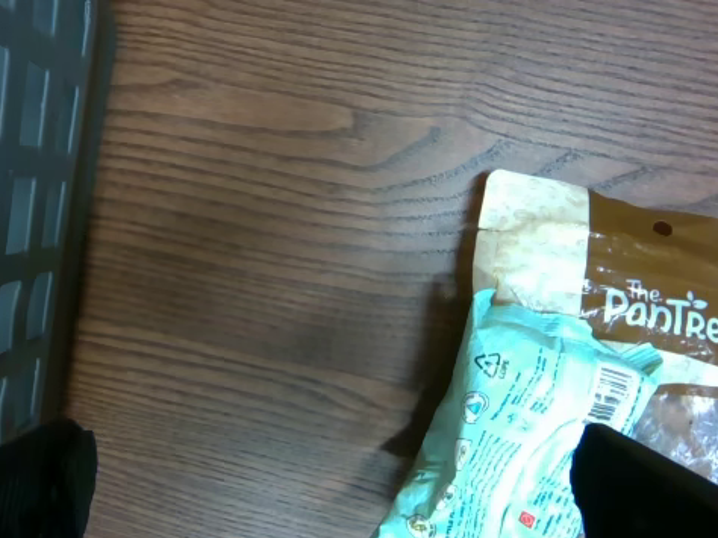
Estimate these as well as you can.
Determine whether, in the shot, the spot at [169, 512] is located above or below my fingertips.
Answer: below
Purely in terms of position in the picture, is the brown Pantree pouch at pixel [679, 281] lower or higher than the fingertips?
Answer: higher
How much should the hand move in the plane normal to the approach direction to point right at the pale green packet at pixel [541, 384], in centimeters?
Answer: 8.1 to the right / 4.4 down
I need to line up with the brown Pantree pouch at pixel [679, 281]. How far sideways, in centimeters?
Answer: 14.4 to the right
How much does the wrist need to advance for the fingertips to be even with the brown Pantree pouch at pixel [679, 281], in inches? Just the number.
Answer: 4.1
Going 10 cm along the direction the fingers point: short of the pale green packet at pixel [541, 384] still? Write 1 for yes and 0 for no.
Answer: 0
